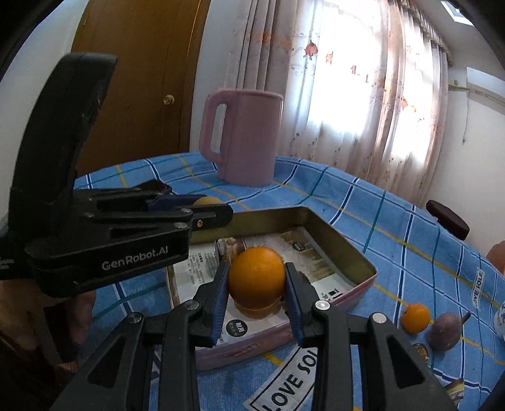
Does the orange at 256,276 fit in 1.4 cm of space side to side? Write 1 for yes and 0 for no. 0
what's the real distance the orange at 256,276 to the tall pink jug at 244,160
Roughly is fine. 34 cm
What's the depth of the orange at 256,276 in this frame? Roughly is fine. 10 cm
